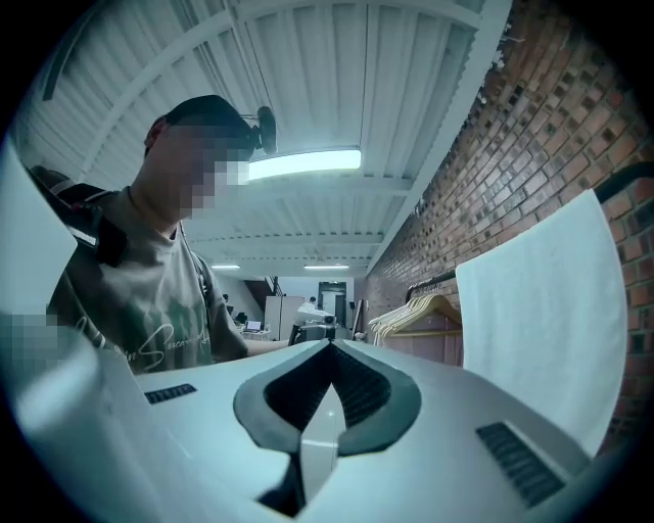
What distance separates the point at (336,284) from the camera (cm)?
In camera coordinates, the point at (336,284) has a depth of 499.8 centimeters.
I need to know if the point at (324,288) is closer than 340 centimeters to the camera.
nope
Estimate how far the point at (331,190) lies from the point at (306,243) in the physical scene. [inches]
The straight-line distance between the point at (306,243) and the point at (331,190) is 68.5 inches.
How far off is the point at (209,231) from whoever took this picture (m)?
The depth of the point at (209,231) is 2.973 meters.
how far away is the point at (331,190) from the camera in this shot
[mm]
The camera is separated from the point at (331,190) by 1692 millimeters.
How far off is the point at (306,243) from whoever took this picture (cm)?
In this image, the depth of the point at (306,243) is roughly 329.4 centimeters.
